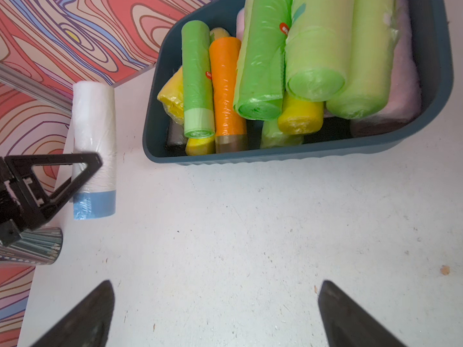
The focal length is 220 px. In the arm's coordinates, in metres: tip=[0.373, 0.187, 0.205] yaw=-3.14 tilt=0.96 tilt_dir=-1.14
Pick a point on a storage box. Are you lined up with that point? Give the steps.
Storage box: pixel (285, 154)
Going straight down, the gripper lands at: (303, 275)
Gap right in the picture ≈ 0.011 m, after correcting for the viewing angle (in raw pixels, the point is left of the landing spot)
Gap up in the picture ≈ 0.109 m
Picture right, in the arm's axes = (cos(yaw), sin(yaw)) = (cos(-3.14), sin(-3.14)) = (-1.000, -0.002)
Picture up, in the arm's axes = (-sin(yaw), cos(yaw)) = (0.002, -1.000)
Move = gap right × picture right + gap up × picture up = 0.011 × (-1.000, -0.002) + 0.109 × (0.002, -1.000) = (-0.011, -0.109) m
Target = tip + move = (0.373, 0.187) + (-0.011, -0.109) = (0.362, 0.078) m
Length of the move = √((-0.011)² + (-0.109)²) = 0.110 m
Lined up (within 0.02 m)? 0.110 ≥ 0.02, so no
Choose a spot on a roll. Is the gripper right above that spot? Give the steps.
Roll: pixel (93, 119)
Going straight down, the gripper lands at: (303, 275)
Gap right in the picture ≈ -0.178 m
Gap up in the picture ≈ 0.154 m
Picture right, in the arm's axes = (cos(yaw), sin(yaw)) = (cos(-3.14), sin(-3.14)) = (-1.000, -0.002)
Picture up, in the arm's axes = (-sin(yaw), cos(yaw)) = (0.002, -1.000)
Move = gap right × picture right + gap up × picture up = -0.178 × (-1.000, -0.002) + 0.154 × (0.002, -1.000) = (0.178, -0.154) m
Target = tip + move = (0.373, 0.187) + (0.178, -0.154) = (0.551, 0.033) m
Length of the move = √(0.178² + (-0.154)²) = 0.235 m
Lined up (within 0.02 m)? 0.235 ≥ 0.02, so no
